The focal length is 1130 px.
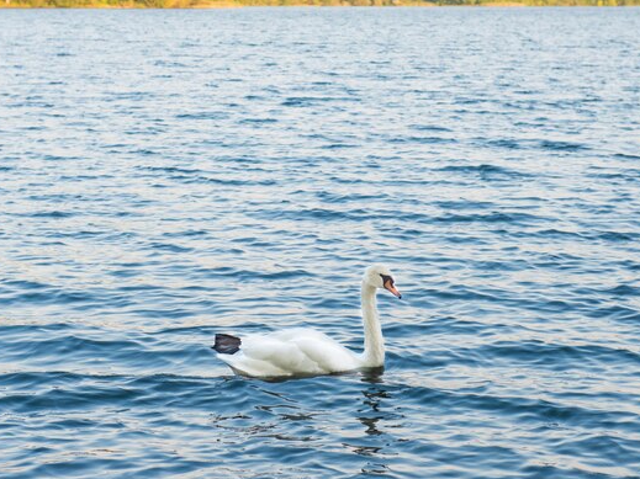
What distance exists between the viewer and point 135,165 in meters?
31.4

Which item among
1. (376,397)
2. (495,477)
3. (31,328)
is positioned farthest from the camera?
(31,328)

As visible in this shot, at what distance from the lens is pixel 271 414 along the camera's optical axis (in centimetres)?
1334

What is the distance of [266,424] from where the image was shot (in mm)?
13023

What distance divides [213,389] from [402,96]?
38567mm

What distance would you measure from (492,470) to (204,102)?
3850 centimetres

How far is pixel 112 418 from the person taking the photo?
13.1 metres

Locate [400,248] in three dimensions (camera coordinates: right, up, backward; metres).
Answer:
(1.56, -0.17, -22.01)

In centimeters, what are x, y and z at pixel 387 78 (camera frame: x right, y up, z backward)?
(371, 883, -6195)

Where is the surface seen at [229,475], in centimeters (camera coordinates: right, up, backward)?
(-92, -243, -1162)

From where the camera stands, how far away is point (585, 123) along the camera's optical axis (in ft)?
134

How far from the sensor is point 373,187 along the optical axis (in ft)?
92.9

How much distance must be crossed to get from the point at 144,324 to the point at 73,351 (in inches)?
60.2

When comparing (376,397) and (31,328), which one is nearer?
(376,397)

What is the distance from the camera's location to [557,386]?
47.2 ft

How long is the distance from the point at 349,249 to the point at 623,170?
1183 centimetres

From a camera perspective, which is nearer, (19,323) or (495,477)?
(495,477)

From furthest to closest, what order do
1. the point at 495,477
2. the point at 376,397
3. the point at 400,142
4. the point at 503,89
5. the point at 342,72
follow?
1. the point at 342,72
2. the point at 503,89
3. the point at 400,142
4. the point at 376,397
5. the point at 495,477

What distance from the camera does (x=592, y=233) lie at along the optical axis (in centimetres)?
2305

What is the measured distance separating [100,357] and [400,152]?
20329mm

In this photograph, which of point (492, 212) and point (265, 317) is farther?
point (492, 212)

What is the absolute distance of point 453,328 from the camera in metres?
16.9

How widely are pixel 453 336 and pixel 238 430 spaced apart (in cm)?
469
